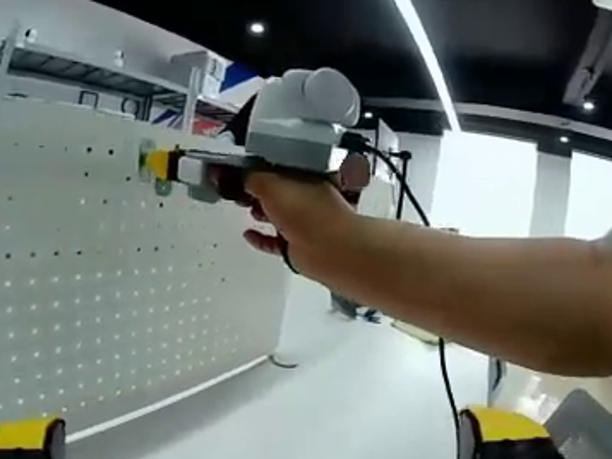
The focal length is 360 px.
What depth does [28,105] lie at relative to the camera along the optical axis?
0.23 metres

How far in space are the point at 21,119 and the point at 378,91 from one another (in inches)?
224.51

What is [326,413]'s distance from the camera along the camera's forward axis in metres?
0.50

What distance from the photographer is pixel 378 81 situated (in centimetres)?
494.5

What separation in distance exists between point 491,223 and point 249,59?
4225 mm

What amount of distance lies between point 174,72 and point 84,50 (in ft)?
2.78

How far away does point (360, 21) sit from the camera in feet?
10.81

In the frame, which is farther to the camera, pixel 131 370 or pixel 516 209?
pixel 516 209

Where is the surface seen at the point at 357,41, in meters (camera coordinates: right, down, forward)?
(0.651, -2.167, 3.779)

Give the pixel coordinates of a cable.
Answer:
[450, 394]

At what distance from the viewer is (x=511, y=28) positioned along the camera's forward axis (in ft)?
8.81

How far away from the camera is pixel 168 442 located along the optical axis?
359 mm

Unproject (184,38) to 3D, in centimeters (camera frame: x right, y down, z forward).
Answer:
(-117.4, -198.1, 318.4)

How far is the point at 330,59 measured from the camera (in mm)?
4378

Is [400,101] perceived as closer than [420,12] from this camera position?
No

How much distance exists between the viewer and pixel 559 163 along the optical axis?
4.77 metres

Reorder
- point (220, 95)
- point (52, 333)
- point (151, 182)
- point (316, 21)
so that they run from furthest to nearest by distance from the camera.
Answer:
point (220, 95) → point (316, 21) → point (151, 182) → point (52, 333)

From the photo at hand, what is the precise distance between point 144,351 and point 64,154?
10.15 inches
